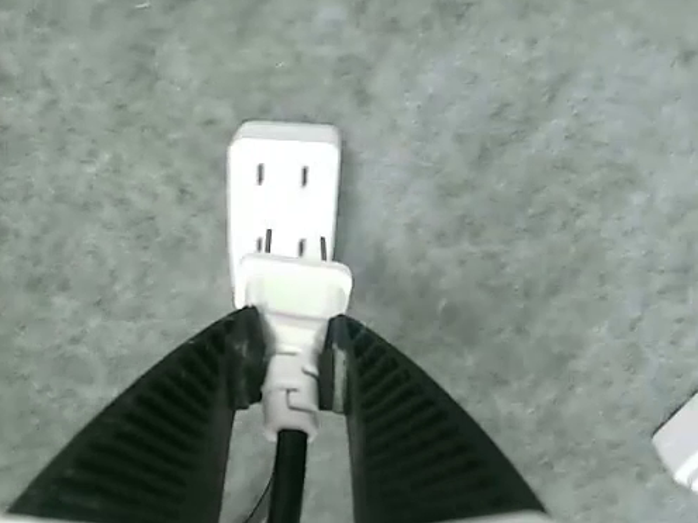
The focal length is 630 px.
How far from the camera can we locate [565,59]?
17.9 cm

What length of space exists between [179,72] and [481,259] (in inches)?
4.33

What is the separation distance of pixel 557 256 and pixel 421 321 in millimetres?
49

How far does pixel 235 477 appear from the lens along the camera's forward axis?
25.0cm

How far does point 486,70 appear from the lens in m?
0.179

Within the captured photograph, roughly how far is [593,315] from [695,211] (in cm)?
4.6

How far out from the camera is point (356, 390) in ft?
0.376

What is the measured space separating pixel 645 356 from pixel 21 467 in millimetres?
234

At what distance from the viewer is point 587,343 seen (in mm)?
225

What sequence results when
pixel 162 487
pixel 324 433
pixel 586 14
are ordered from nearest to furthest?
pixel 162 487 < pixel 586 14 < pixel 324 433

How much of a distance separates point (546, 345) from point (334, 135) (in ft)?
0.360

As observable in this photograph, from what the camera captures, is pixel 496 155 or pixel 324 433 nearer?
pixel 496 155

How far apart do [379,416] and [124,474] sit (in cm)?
4.0

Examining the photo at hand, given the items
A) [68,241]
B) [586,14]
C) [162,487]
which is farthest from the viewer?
[68,241]

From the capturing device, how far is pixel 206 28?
171 mm

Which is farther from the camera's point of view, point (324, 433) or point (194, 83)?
point (324, 433)

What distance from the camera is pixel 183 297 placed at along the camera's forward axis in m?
0.211

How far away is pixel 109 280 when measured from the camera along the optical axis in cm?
20.7

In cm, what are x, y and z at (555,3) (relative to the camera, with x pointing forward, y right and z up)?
(17.2, 5.6, 7.0)

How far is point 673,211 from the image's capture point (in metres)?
0.202

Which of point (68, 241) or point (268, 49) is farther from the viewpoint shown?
point (68, 241)

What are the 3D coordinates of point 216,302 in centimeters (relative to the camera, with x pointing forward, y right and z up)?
(21.3, -4.5, -1.4)

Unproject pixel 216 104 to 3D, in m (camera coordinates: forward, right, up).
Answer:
(0.181, -0.039, 0.045)
